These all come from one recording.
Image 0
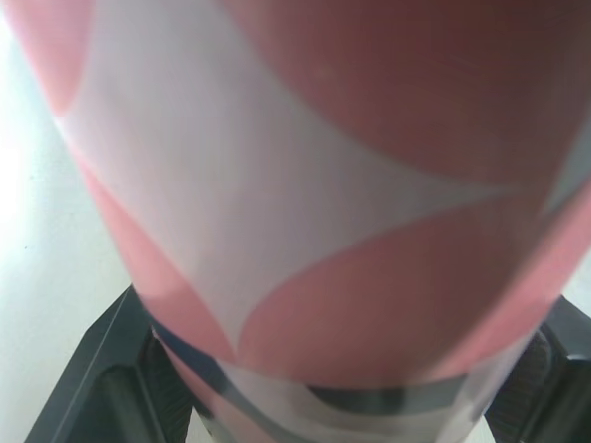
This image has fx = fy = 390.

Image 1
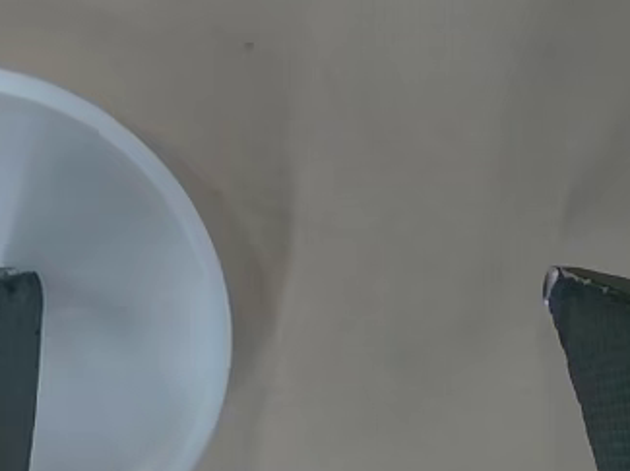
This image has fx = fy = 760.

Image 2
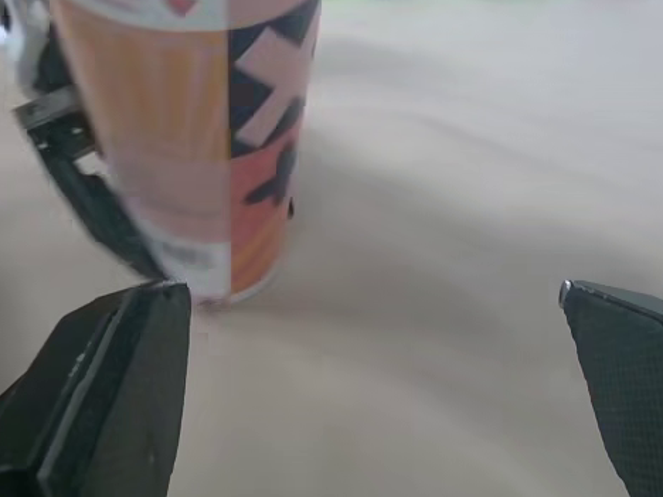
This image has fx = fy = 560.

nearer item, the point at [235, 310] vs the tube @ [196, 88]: tube @ [196, 88]
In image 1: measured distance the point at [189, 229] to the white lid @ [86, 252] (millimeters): 14
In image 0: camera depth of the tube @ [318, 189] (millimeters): 45
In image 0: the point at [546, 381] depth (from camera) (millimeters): 60
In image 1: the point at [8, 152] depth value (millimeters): 90
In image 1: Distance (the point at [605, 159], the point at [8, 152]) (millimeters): 81
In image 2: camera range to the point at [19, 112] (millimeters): 195
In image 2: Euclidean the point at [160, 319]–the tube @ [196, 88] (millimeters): 70
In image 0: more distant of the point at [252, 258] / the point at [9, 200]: point at [9, 200]
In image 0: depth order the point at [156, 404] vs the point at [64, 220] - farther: point at [64, 220]
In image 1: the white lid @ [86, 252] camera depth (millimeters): 96
